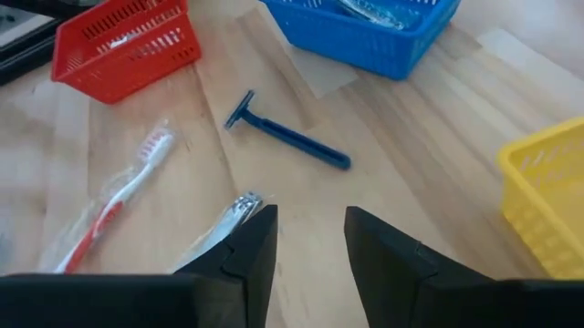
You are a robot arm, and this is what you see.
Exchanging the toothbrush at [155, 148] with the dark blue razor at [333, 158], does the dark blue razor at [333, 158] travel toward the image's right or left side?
Left

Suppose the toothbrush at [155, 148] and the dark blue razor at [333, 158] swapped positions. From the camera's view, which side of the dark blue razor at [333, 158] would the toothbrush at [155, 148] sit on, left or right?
Right

